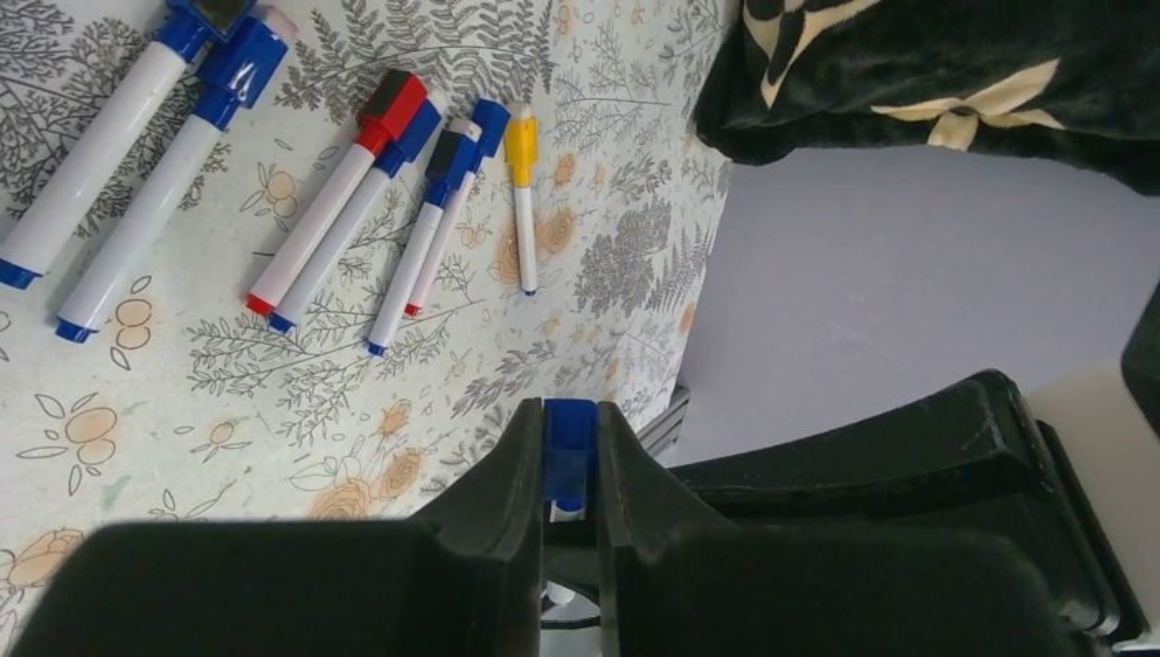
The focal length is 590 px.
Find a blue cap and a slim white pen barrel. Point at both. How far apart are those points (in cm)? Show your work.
Blue cap: at (240, 65), depth ~ 16.9 cm
Slim white pen barrel: at (34, 245), depth ~ 14.5 cm
Gap in the image plane ~ 6.7 cm
Depth gap = 16.9 - 14.5 = 2.4 cm
Straight-line distance = sqrt(gap in the image plane**2 + depth gap**2) = sqrt(6.7**2 + 2.4**2) = 7.1 cm
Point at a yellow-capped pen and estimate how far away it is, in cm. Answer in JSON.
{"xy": [521, 151], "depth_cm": 29.4}
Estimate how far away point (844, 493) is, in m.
0.14
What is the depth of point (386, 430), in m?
0.30
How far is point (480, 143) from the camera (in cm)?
26.6
